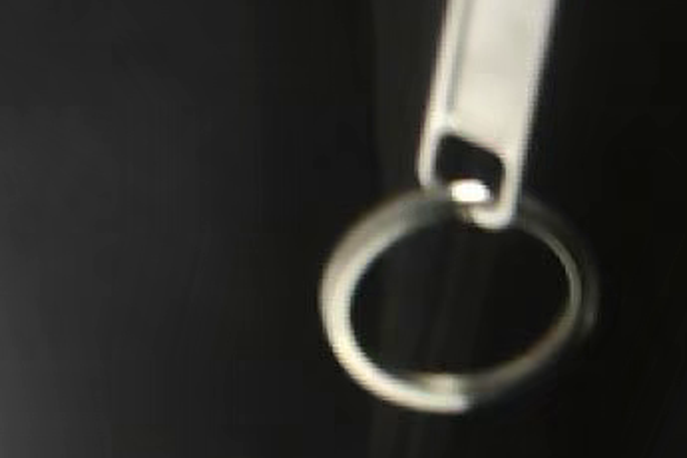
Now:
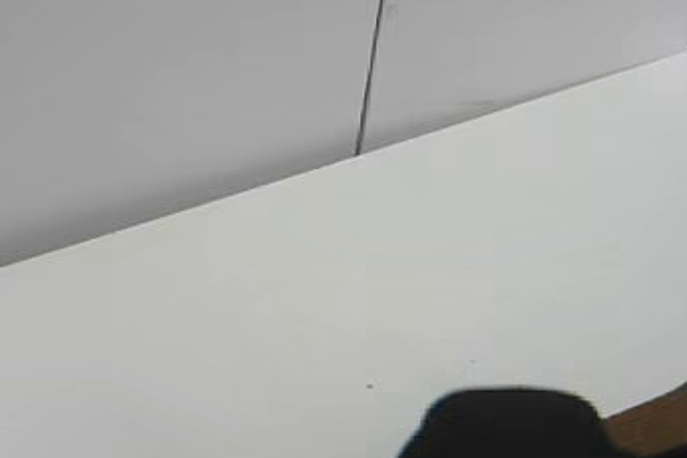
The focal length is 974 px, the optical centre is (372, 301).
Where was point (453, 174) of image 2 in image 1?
out of view
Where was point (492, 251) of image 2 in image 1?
out of view
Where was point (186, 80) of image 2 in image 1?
out of view
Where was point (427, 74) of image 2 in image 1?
out of view
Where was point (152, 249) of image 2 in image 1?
out of view
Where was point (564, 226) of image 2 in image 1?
out of view
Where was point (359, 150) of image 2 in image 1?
out of view
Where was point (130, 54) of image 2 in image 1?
out of view
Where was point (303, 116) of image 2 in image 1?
out of view
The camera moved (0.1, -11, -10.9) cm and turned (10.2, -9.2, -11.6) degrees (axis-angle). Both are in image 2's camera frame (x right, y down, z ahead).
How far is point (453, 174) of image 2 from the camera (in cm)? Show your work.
Match in image 1: out of view, so can't triangulate
Estimated depth ≈ 56.8 cm
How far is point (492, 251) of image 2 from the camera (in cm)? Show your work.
Match in image 1: out of view, so can't triangulate
Estimated depth ≈ 51.6 cm
